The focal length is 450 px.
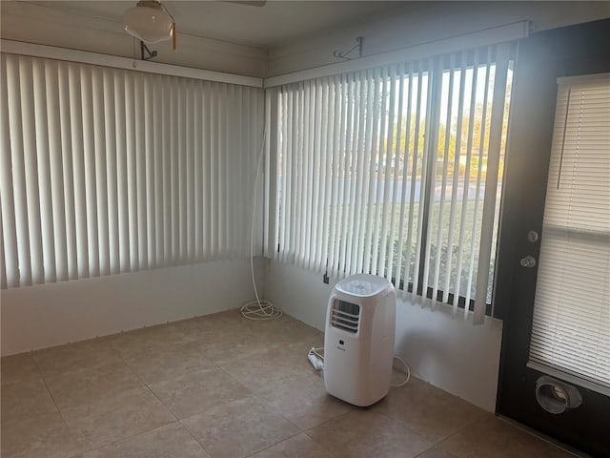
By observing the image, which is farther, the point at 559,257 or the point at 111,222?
the point at 111,222

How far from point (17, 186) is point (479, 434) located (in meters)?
3.31

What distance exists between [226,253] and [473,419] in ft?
8.15

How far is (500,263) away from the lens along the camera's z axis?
254 centimetres

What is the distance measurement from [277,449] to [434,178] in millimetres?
1780

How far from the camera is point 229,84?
156 inches

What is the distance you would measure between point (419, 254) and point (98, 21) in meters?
2.80

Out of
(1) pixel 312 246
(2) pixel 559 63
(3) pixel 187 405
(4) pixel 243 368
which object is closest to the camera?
(2) pixel 559 63

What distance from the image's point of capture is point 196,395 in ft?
9.14

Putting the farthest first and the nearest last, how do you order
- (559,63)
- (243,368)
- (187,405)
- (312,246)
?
(312,246), (243,368), (187,405), (559,63)

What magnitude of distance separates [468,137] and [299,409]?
1.86m

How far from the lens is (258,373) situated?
3096 mm

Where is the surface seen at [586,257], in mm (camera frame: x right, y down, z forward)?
(1398, 140, 2246)

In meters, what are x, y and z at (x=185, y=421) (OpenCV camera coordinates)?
(-0.66, 1.07, 2.51)

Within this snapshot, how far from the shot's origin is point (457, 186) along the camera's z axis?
8.77 feet

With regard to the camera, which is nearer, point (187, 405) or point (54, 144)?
point (187, 405)

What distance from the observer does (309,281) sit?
399 centimetres

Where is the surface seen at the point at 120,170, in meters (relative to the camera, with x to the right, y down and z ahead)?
(-1.43, -0.45, 3.51)

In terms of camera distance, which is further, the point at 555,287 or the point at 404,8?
the point at 404,8

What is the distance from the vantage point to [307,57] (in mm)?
3771

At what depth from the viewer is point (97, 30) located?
328 centimetres

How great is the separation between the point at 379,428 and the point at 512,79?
2.02 m

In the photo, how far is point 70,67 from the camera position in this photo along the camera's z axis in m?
3.20
